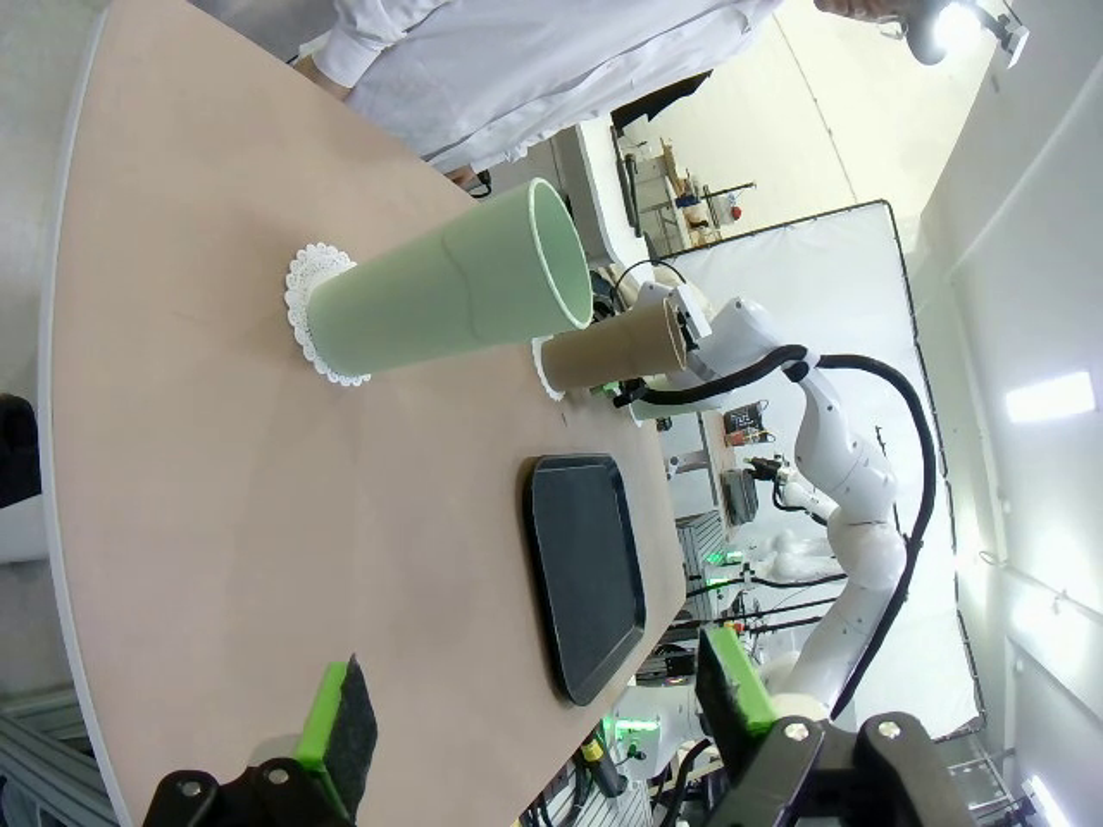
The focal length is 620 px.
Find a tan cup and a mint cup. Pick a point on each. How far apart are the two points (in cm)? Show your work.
Tan cup: pixel (638, 343), depth ≈ 70.5 cm
Mint cup: pixel (500, 276), depth ≈ 30.6 cm
Gap in the image plane ≈ 13.3 cm
Depth gap = 70.5 − 30.6 = 39.9 cm
Straight-line distance = √(gap in the image plane² + depth gap²) = √(13.3² + 39.9²) = 42.1 cm
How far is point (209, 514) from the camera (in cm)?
26.7
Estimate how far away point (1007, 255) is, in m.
2.442
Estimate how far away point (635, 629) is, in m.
0.827
